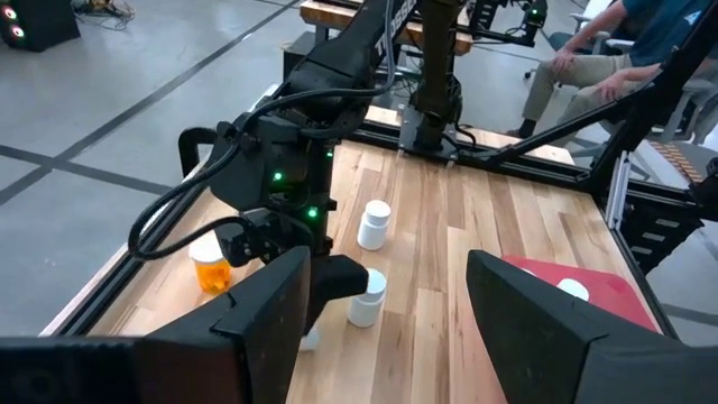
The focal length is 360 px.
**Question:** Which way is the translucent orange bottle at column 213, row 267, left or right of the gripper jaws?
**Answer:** Left.

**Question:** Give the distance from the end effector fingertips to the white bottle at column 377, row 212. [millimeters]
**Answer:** Roughly 406 millimeters.

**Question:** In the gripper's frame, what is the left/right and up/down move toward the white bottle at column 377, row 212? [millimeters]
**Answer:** Right by 11 millimeters, down by 130 millimeters.

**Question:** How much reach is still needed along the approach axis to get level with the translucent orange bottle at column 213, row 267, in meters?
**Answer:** Roughly 0.276 meters.

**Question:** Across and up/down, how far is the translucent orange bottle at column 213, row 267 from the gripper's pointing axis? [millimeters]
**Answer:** Left by 184 millimeters, down by 157 millimeters.

